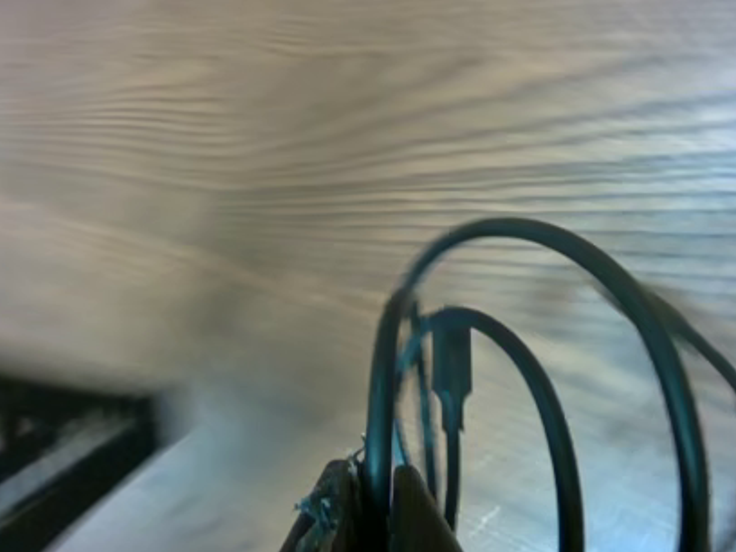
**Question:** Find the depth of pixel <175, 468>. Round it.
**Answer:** Approx. 39 cm

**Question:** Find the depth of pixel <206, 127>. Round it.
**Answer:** Approx. 37 cm

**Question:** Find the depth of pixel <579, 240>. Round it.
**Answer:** Approx. 24 cm

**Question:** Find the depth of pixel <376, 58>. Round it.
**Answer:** Approx. 30 cm

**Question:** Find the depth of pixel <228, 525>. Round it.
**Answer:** Approx. 36 cm

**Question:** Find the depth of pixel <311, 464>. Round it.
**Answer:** Approx. 32 cm

